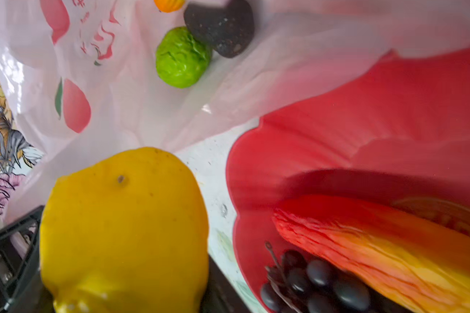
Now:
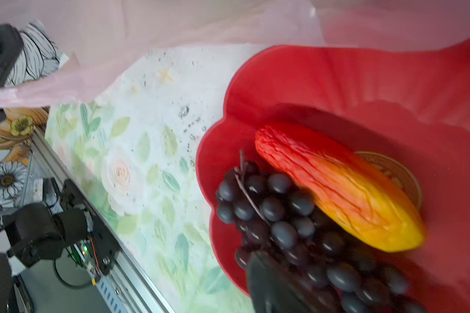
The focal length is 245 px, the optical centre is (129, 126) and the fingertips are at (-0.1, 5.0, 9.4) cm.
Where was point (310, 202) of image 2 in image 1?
[360, 290]
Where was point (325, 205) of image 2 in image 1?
[380, 288]
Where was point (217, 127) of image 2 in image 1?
[239, 225]
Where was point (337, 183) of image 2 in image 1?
[369, 257]
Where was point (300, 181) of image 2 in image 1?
[338, 263]
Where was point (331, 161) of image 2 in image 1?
[349, 231]
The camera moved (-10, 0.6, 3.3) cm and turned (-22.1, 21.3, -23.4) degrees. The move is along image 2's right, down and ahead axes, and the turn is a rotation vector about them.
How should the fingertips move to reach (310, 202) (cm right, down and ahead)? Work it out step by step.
Same point in image 1: (360, 290)
Lens distortion: small
With the camera's turn undone = (360, 290) rotated by (22.1, -21.3, 23.4) degrees = (169, 199)
Parallax in x = 169 - 310 = -141 px
Pixels from centre = 169 - 129 = 40 px
Depth = (focal length × move right - pixels from centre × move ahead) / parallax = (245 × (-10) - 40 × 3.3) / (-141) = (-2450 - 132) / (-141) = -2582 / (-141) = 18.3 cm
Right of the camera ≈ 13.6 cm
Down from the camera ≈ 5.3 cm
From the fingertips = (right, down, depth) - fingertips = (13.6, 5.3, 18.3) - (-0.1, 5.0, 9.4) = (13.7, 0.3, 8.9) cm
Is that point where the fingertips would close? no
